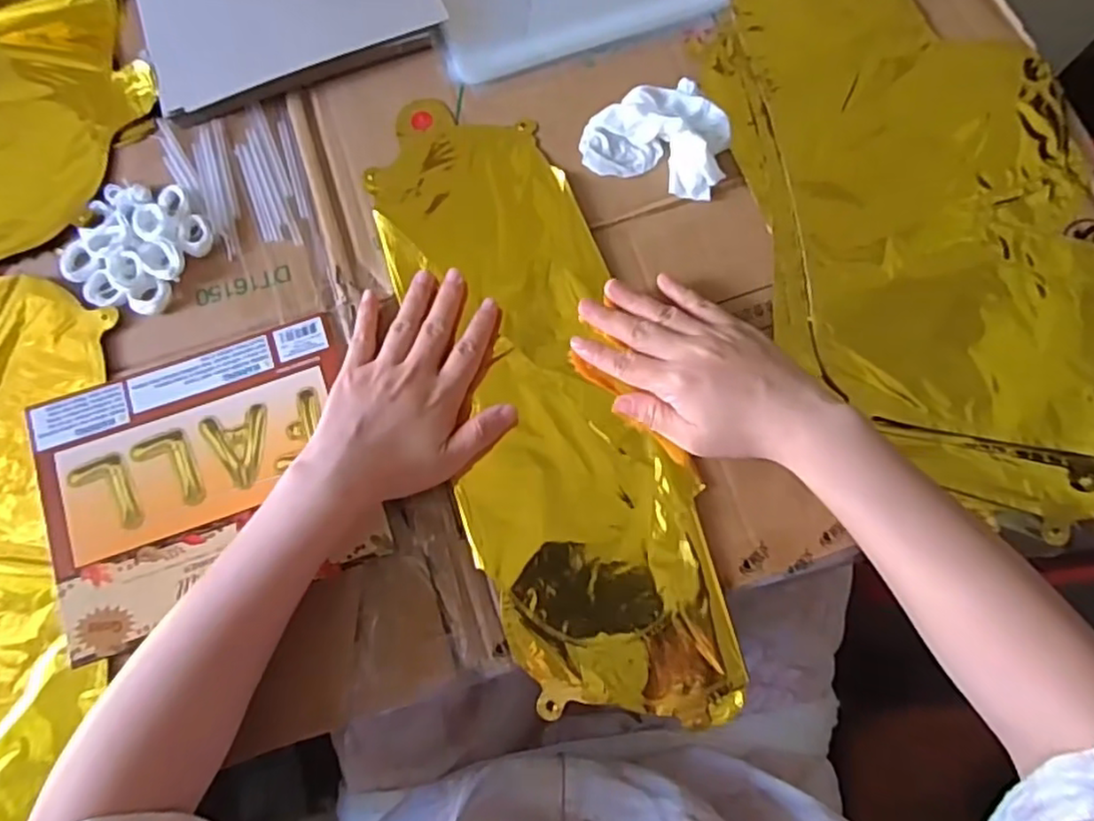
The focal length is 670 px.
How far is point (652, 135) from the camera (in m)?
0.437
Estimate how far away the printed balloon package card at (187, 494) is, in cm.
41.0
